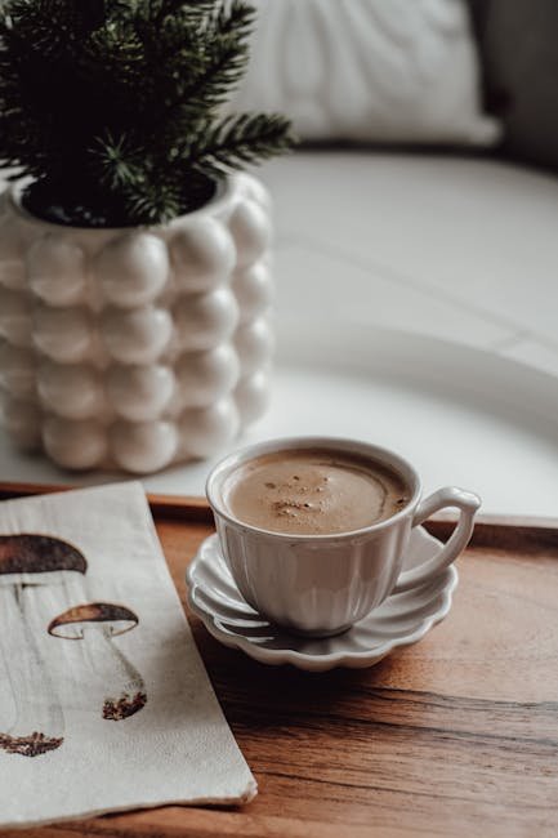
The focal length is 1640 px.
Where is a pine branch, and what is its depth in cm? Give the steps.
Location: (240, 142)
Edges: (186, 159), (289, 126)
Span in pixels = √((289 - 186)² + (159 - 126)²) = 108 px
Real span ≈ 5.4 cm
Depth = focal length × real span / span in pixels = 1640 × 5.4 / 108 = 82.0 cm
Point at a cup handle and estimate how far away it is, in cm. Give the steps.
Location: (454, 542)
Edges: (402, 592), (464, 491)
Span in pixels = √((464 - 402)² + (592 - 491)²) = 119 px
Real span ≈ 5.0 cm
Depth = focal length × real span / span in pixels = 1640 × 5.0 / 119 = 68.9 cm
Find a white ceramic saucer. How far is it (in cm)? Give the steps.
Location: (311, 651)
Edges: (192, 610), (445, 615)
Span in pixels = √((445 - 192)² + (615 - 610)²) = 253 px
Real span ≈ 10.8 cm
Depth = focal length × real span / span in pixels = 1640 × 10.8 / 253 = 70.0 cm
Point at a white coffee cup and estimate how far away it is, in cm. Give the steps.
Location: (335, 558)
Edges: (227, 558), (472, 530)
Span in pixels = √((472 - 227)² + (558 - 530)²) = 247 px
Real span ≈ 10.1 cm
Depth = focal length × real span / span in pixels = 1640 × 10.1 / 247 = 67.1 cm
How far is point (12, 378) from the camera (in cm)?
84.7
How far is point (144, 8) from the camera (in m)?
0.78
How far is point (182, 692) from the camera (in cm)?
67.4
